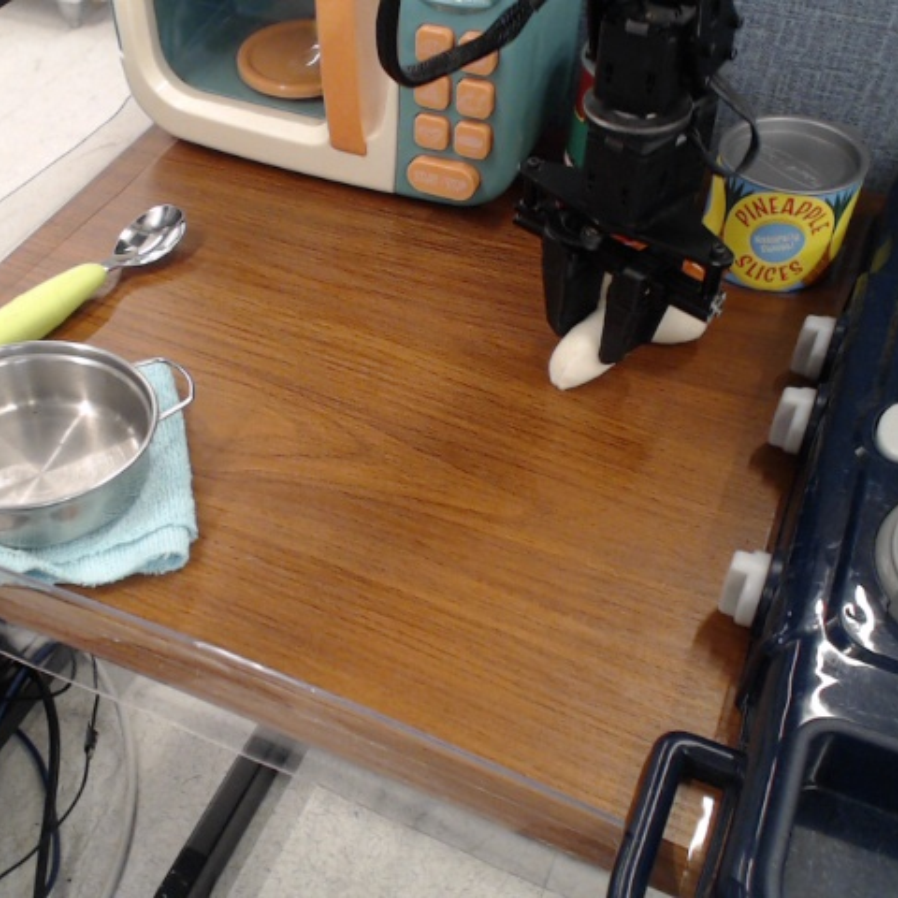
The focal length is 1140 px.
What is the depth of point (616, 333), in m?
0.471
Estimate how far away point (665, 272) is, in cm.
45.1
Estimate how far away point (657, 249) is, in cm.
45.1
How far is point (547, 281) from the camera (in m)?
0.487
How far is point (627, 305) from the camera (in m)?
0.458
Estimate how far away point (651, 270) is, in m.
0.447
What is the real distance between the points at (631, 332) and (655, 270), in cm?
3.0
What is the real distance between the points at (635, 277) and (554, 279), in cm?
4.4
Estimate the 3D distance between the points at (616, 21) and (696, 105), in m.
0.051
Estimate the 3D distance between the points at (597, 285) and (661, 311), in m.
0.036
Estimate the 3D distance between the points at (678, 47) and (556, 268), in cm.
10.9
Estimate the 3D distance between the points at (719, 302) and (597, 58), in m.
0.105
